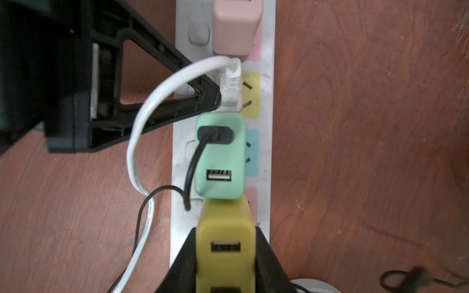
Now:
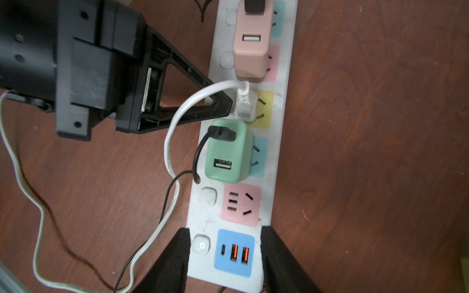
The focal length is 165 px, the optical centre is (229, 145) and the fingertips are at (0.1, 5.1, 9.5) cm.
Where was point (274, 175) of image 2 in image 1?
[269, 171]
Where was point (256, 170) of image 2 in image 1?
[249, 168]
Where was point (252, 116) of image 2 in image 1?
[239, 104]
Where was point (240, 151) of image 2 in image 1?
[241, 155]
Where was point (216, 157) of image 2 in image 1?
[209, 167]
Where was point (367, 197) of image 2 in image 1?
[353, 175]
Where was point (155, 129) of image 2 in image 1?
[119, 141]
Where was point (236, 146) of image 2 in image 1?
[235, 150]
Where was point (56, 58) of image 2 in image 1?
out of view
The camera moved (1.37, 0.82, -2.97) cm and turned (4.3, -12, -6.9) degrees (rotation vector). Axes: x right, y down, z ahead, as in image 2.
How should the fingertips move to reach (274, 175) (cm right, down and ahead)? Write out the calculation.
In image 1: (269, 171)
Lens distortion: small
With the camera's turn undone = (269, 171) rotated by (-4.3, 12, 6.9) degrees = (304, 194)
Shift in x = 304 - 274 = 30 px
Pixels from centre = 304 - 229 = 75 px
Depth = (focal length * move right - pixels from centre * move ahead) / shift = (165 * 1.37 - 75 * (-2.97)) / 30 = (226.05 - (-222.75)) / 30 = 448.8 / 30 = 15.0 cm
Right of the camera ~ 4.1 cm
Down from the camera ~ 2.5 cm
Offset = (right, down, depth) - fingertips = (4.1, 2.5, 15.0) - (0.1, 5.1, 9.5) = (4.0, -2.6, 5.5) cm
Would the fingertips close on that exact spot? no
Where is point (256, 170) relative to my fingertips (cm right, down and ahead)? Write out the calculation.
In image 1: (249, 168)
Lens distortion: small
With the camera's turn undone = (249, 168) rotated by (-4.3, 12, 6.9) degrees = (282, 187)
Shift in x = 282 - 256 = 26 px
Pixels from centre = 282 - 229 = 53 px
Depth = (focal length * move right - pixels from centre * move ahead) / shift = (165 * 1.37 - 53 * (-2.97)) / 26 = (226.05 - (-157.41)) / 26 = 383.46 / 26 = 14.7 cm
Right of the camera ~ 2.5 cm
Down from the camera ~ 2.0 cm
Offset = (right, down, depth) - fingertips = (2.5, 2.0, 14.7) - (0.1, 5.1, 9.5) = (2.4, -3.1, 5.2) cm
Would the fingertips close on that exact spot? no
